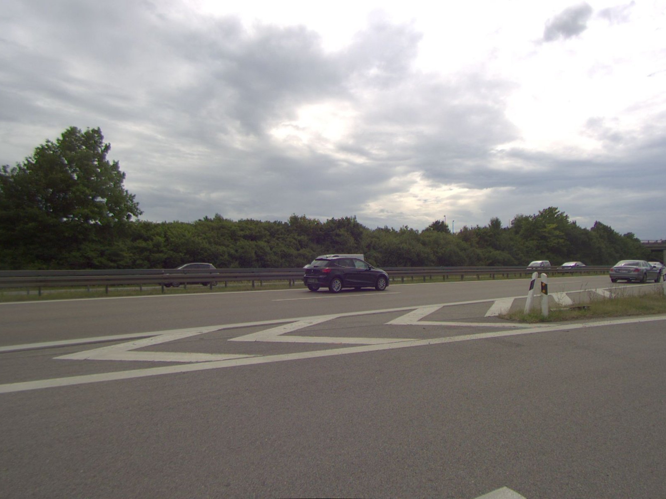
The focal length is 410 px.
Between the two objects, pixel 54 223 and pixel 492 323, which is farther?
pixel 54 223

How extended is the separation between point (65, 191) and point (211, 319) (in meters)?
27.9

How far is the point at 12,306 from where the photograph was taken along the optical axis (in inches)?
412

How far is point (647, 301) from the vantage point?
40.2 ft

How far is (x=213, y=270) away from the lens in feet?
66.4

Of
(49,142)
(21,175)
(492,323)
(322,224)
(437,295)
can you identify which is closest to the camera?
(492,323)

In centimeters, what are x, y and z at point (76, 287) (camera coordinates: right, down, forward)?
(-1052, 149, 1662)

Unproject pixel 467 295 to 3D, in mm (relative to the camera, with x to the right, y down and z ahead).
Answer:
(4691, 1553, 14400)

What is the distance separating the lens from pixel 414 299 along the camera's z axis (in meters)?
13.0

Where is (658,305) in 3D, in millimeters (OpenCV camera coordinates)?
(9146, 1513, 11700)

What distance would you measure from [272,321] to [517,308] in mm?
6033

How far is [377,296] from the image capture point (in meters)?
13.7

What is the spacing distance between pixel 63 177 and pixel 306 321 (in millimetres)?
30444

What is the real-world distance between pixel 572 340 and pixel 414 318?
305 cm

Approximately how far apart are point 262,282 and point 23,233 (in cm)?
2436

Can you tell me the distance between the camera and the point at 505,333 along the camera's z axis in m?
7.76

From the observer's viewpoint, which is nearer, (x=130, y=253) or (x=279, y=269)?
(x=279, y=269)

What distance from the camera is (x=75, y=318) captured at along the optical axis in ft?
27.9

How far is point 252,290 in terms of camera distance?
16.1 metres

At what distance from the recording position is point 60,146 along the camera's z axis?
33184 millimetres

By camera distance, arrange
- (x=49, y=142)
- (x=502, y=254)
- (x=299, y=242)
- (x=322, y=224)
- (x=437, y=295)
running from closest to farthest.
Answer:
1. (x=437, y=295)
2. (x=49, y=142)
3. (x=299, y=242)
4. (x=322, y=224)
5. (x=502, y=254)

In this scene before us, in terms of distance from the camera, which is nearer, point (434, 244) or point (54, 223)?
point (54, 223)

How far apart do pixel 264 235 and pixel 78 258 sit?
1719 cm
